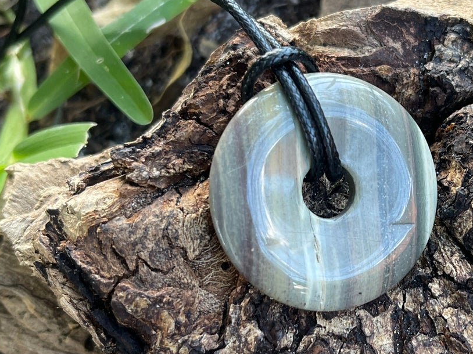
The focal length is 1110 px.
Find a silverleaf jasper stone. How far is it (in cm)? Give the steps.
Position in the image: (305, 235)
Endpoints: (218, 237), (431, 156)
Size in pixels = √((431 - 218)² + (237 - 156)²) = 228 px
Physical size ≈ 3.6 cm
Distance = focal length × physical size / size in pixels = 1110 × 3.6 / 228 = 17.5 cm
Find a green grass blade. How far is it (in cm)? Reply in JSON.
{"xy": [119, 42], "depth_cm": 22.0}
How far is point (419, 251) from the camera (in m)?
0.177
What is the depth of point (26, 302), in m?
0.194
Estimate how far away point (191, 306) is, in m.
0.173
